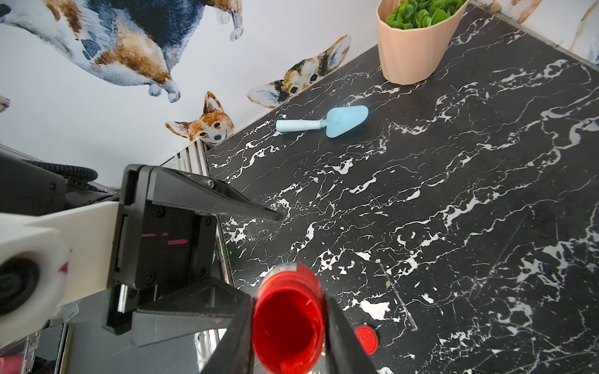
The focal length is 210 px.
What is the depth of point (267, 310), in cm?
8.8
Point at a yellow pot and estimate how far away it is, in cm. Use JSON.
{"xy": [410, 50], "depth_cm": 35.4}
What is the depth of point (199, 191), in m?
0.121
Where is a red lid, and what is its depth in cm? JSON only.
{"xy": [365, 333], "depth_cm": 30.7}
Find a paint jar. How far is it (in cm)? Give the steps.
Location: (288, 328)
Opposite edges: (253, 317), (324, 319)
Size in pixels = sqrt((324 - 253)**2 + (319 - 317)**2) = 71 px
Actual size ~ 2.8 cm
Distance = focal length * actual size / size in pixels = 210 * 2.8 / 71 = 8.3 cm
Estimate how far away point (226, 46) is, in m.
0.438
